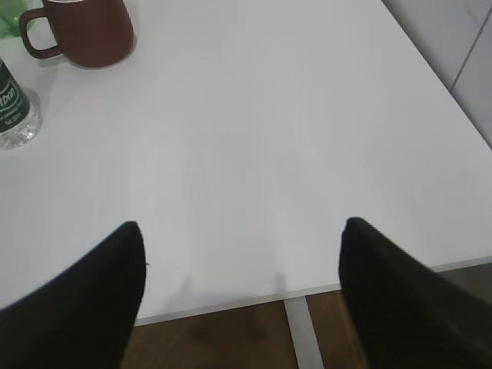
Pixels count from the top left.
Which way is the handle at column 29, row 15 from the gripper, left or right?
Left.
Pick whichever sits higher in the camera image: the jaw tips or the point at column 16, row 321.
In the camera image, the jaw tips appear higher than the point at column 16, row 321.
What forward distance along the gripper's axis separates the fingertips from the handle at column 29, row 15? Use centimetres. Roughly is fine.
Roughly 29 cm ahead of the tips.
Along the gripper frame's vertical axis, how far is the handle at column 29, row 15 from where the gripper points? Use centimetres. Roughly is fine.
Move 6 cm up.
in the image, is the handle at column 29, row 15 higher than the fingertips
Yes.
